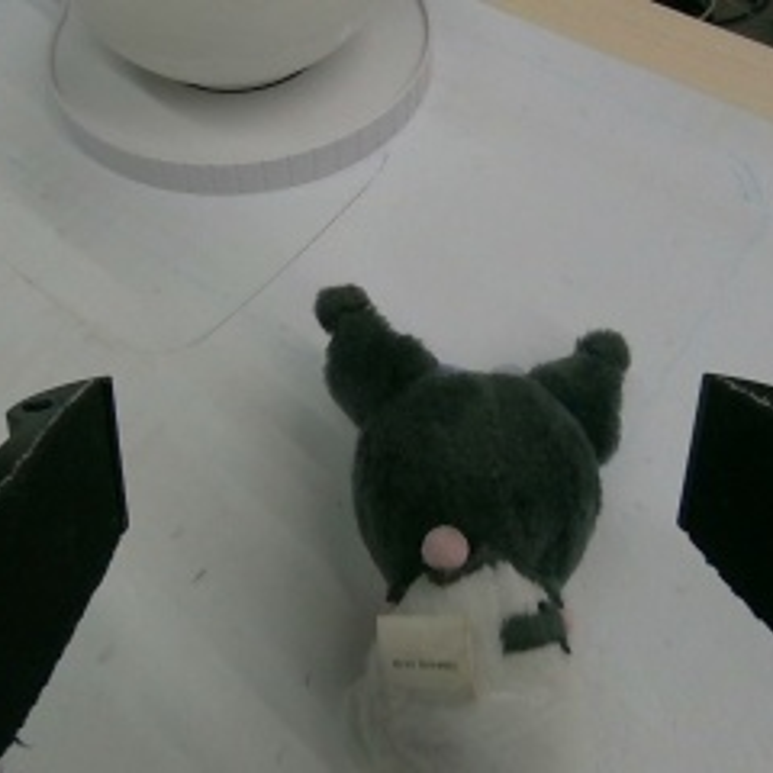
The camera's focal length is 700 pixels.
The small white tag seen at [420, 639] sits 5 in from the camera.
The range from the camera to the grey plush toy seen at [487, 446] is 6 in.
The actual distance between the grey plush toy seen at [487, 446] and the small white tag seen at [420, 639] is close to 2 in.
